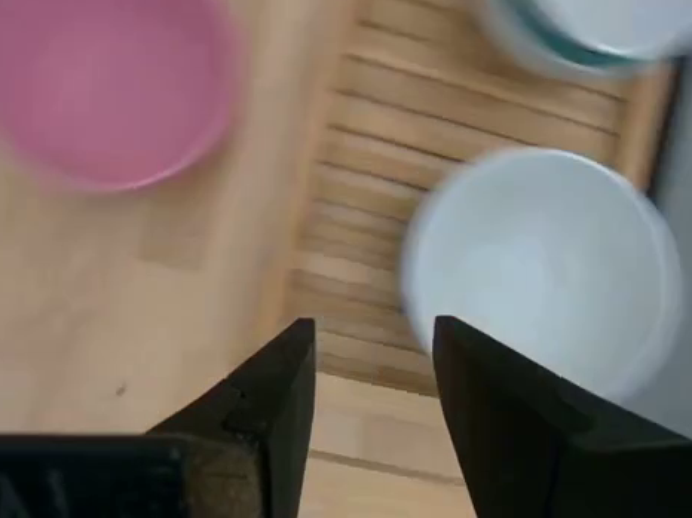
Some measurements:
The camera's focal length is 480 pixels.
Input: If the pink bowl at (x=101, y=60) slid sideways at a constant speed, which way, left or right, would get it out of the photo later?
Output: right
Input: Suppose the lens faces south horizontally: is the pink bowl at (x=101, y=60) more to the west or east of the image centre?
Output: east
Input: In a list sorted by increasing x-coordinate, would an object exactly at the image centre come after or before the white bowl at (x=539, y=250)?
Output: before
